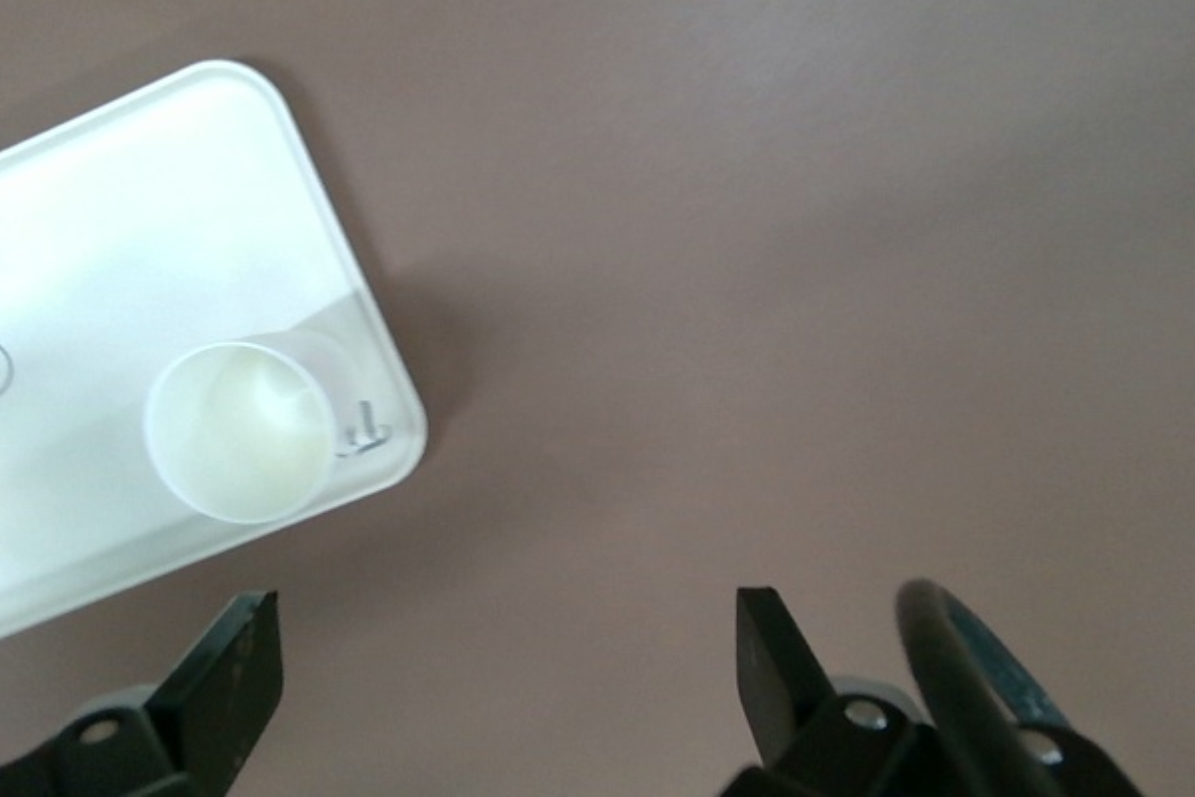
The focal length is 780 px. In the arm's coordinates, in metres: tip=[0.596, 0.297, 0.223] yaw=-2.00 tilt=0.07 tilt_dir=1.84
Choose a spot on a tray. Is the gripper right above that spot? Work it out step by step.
Tray: at (161, 227)
Going straight down, the gripper lands at: (556, 367)
Error right in the picture ≈ -0.191 m
Error up in the picture ≈ 0.072 m
Picture right, in the arm's axes = (cos(yaw), sin(yaw)) = (cos(-2.00), sin(-2.00)) = (-0.416, -0.909)
Picture up, in the arm's axes = (-sin(yaw), cos(yaw)) = (0.909, -0.416)
Move = error right × picture right + error up × picture up = -0.191 × (-0.416, -0.909) + 0.072 × (0.909, -0.416) = (0.145, 0.144) m
Target = tip + move = (0.596, 0.297) + (0.145, 0.144) = (0.741, 0.441) m
Distance to move = √(0.145² + 0.144²) = 0.204 m
Lined up (within 0.02 m)? 0.204 ≥ 0.02, so no
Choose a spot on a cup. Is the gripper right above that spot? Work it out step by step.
Cup: at (241, 411)
Going straight down, the gripper lands at: (556, 367)
Error right in the picture ≈ -0.160 m
Error up in the picture ≈ -0.021 m
Picture right, in the arm's axes = (cos(yaw), sin(yaw)) = (cos(-2.00), sin(-2.00)) = (-0.416, -0.909)
Picture up, in the arm's axes = (-sin(yaw), cos(yaw)) = (0.909, -0.416)
Move = error right × picture right + error up × picture up = -0.160 × (-0.416, -0.909) + (-0.021) × (0.909, -0.416) = (0.047, 0.154) m
Target = tip + move = (0.596, 0.297) + (0.047, 0.154) = (0.643, 0.451) m
Distance to move = √(0.047² + 0.154²) = 0.161 m
Lined up (within 0.02 m)? 0.161 ≥ 0.02, so no
